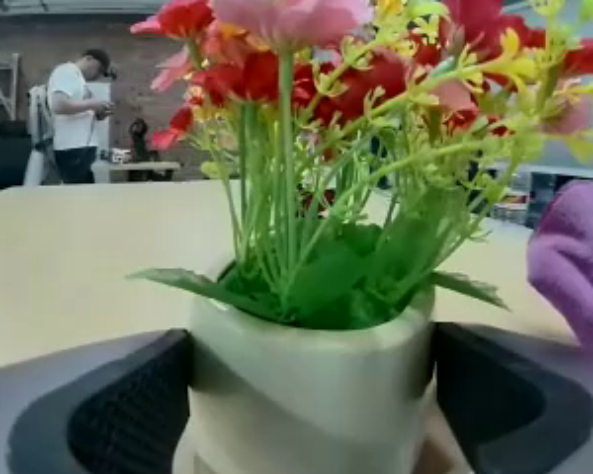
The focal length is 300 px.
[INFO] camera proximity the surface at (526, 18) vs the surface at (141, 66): surface at (526, 18)
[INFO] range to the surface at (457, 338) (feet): 0.4
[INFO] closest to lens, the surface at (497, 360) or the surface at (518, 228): surface at (497, 360)
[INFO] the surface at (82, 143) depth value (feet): 5.7
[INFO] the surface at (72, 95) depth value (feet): 5.1
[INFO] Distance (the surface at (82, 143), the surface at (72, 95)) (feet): 1.1
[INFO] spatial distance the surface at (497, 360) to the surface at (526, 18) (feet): 8.5
